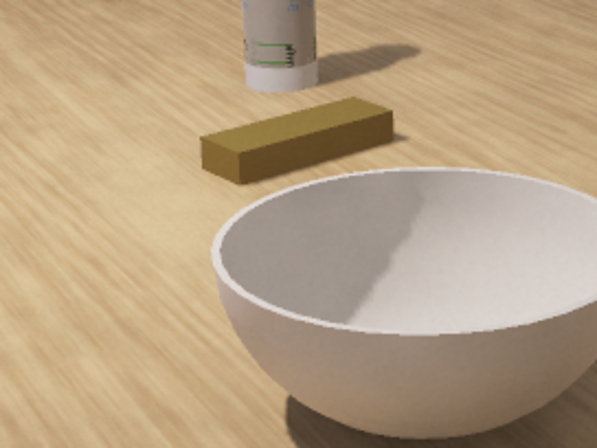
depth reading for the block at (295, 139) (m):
0.796
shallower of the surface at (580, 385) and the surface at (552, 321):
surface at (552, 321)
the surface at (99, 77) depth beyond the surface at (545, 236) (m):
0.366
